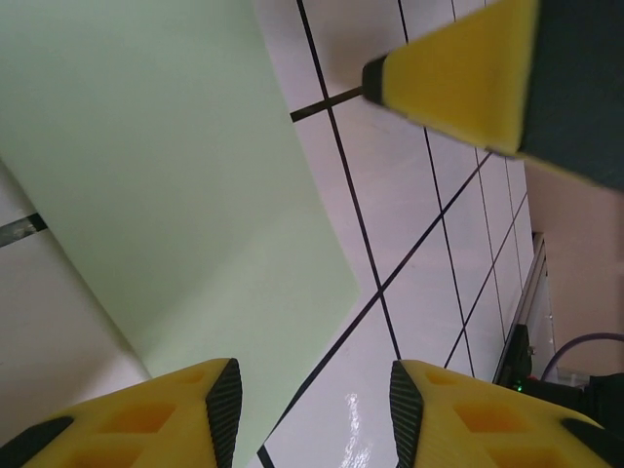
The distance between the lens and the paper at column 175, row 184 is 11.4 cm.
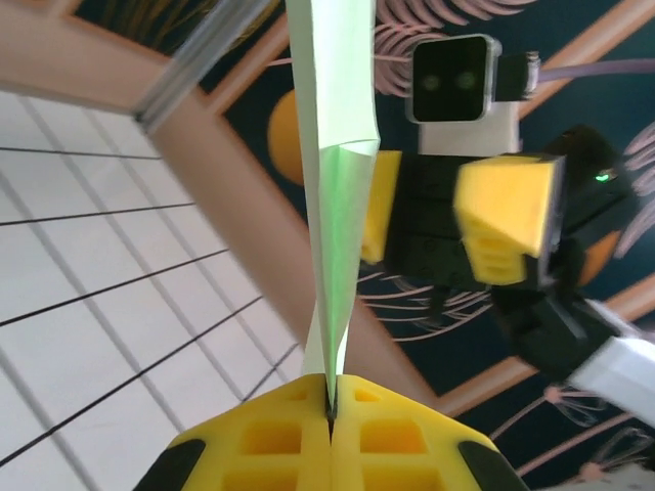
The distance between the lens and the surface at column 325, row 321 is 8.1 cm.
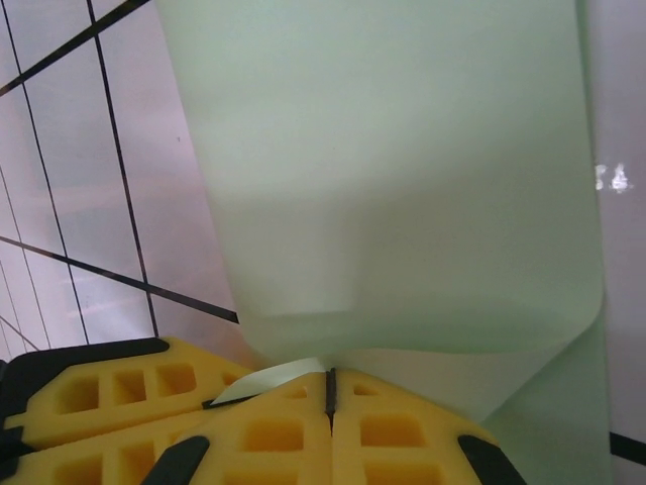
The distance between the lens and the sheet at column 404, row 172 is 7.7 cm.
